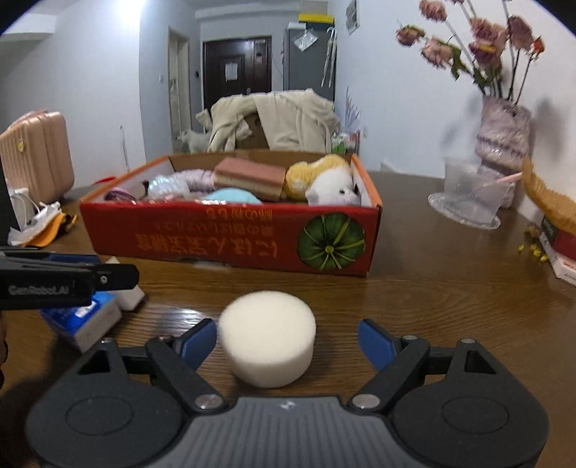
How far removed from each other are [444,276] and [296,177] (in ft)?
0.792

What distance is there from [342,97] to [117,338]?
2.619m

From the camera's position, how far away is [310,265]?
0.245 m

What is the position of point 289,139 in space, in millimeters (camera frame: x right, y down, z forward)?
(-3, -481, 994)

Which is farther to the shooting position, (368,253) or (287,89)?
(287,89)

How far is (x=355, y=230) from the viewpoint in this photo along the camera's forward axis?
217 mm

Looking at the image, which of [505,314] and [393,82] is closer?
[505,314]

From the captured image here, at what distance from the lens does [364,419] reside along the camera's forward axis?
49 mm

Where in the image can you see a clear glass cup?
[472, 194]

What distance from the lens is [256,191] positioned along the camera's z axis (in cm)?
36.9

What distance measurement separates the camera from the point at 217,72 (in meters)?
3.592

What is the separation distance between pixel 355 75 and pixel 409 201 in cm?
188.5

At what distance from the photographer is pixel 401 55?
927 mm

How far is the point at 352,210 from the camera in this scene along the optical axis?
20.9cm

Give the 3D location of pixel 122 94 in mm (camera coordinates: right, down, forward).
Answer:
(-1693, -1677, 1923)

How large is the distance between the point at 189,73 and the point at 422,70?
3733 millimetres

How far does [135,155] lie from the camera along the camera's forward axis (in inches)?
91.24

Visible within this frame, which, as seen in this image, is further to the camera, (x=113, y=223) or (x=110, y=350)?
(x=113, y=223)

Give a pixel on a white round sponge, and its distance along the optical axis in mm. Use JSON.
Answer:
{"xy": [268, 336], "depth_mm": 149}
